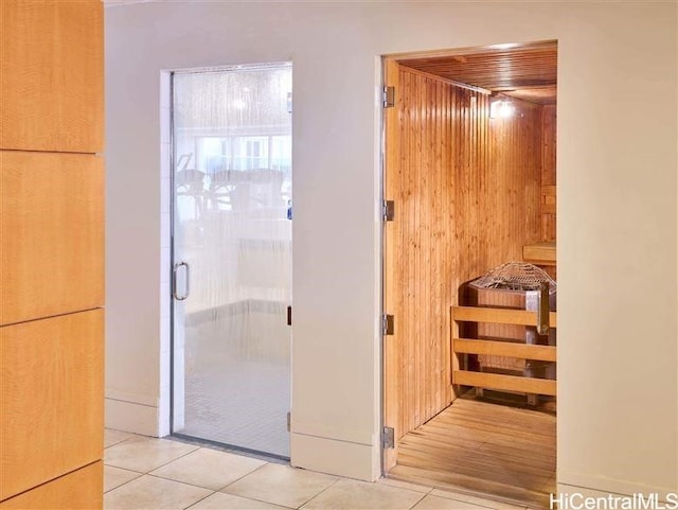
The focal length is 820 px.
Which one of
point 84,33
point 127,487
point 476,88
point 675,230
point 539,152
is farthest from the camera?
point 539,152

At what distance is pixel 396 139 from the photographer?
4129 mm

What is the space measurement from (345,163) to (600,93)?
1247 millimetres

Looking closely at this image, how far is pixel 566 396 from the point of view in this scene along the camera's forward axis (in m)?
3.63

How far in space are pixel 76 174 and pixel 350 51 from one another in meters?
1.84

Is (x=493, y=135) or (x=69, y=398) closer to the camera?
(x=69, y=398)

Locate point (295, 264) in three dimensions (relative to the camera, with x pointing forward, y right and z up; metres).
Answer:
(4.25, -0.23, -0.05)

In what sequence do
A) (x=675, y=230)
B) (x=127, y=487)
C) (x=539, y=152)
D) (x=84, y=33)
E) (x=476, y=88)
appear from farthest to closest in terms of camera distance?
1. (x=539, y=152)
2. (x=476, y=88)
3. (x=127, y=487)
4. (x=675, y=230)
5. (x=84, y=33)

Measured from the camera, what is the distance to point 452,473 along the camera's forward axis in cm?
421

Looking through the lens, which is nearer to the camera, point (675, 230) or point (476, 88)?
point (675, 230)

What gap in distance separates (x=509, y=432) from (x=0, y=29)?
12.1ft

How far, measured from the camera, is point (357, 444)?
162 inches

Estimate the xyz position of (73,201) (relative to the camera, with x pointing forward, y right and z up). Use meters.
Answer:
(2.61, -0.84, 0.17)

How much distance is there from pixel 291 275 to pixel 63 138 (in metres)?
1.92

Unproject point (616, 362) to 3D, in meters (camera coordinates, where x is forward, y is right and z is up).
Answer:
(3.53, 1.19, -0.46)

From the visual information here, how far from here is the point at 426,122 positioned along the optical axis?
503 cm

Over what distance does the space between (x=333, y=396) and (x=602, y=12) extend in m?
2.20

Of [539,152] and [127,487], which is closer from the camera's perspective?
[127,487]

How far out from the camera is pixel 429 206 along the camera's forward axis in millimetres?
5145

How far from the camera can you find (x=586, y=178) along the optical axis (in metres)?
3.54

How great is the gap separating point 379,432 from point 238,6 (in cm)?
232

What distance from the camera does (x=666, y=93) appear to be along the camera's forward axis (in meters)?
3.37

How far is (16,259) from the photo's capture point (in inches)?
95.7
